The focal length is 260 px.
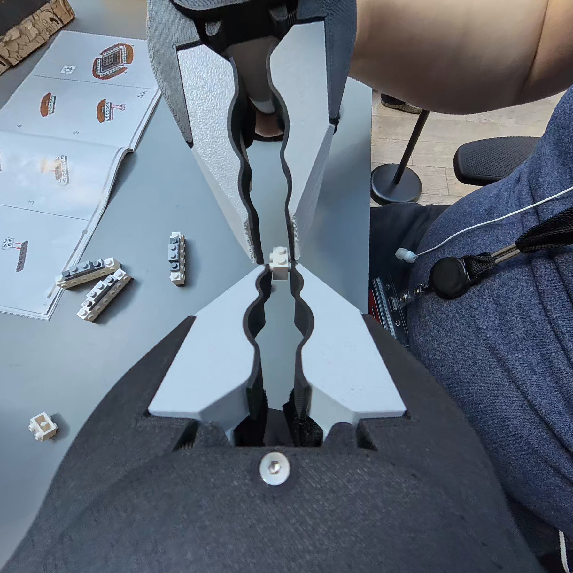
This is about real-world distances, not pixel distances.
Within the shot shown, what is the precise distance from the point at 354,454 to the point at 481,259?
0.187 m

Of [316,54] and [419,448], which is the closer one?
[419,448]

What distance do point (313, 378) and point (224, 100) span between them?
0.126 m

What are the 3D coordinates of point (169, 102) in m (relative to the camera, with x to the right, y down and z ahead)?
(-0.055, -0.086, 0.121)

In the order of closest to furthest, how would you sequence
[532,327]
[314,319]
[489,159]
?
1. [314,319]
2. [532,327]
3. [489,159]

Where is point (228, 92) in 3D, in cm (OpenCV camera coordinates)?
(-2.7, -8.8, 11.9)

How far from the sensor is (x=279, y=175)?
0.275 meters

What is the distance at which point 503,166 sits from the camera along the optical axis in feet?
1.169

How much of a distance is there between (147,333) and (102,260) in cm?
7.6

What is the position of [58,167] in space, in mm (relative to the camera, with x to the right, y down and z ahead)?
(-234, -121, 262)

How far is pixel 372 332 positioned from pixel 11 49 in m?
0.543

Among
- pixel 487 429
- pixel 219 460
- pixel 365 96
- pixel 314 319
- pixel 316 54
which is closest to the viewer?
pixel 219 460

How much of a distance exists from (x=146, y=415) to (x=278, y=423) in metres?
0.136

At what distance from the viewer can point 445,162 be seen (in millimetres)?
1260

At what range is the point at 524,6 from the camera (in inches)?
8.17

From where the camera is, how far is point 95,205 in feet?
0.835

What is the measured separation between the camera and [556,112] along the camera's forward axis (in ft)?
0.585

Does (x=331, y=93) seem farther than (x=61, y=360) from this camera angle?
No

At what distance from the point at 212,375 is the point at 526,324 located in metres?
0.194

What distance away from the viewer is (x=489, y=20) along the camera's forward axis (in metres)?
0.208

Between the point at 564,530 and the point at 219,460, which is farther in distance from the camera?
the point at 564,530

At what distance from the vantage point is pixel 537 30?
214 mm

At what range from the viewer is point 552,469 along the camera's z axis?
6.49 inches
